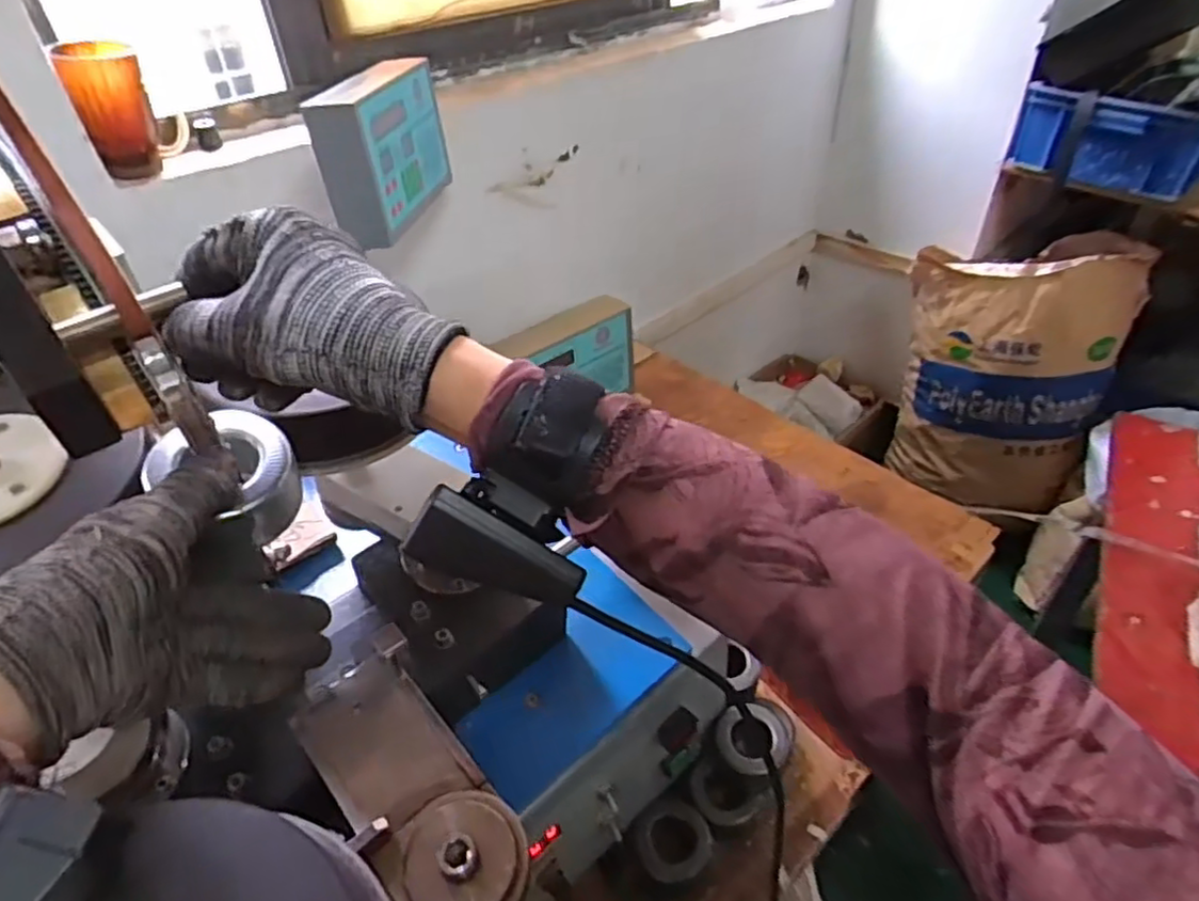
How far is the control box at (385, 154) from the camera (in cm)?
81.6
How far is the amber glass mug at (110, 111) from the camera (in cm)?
74.2
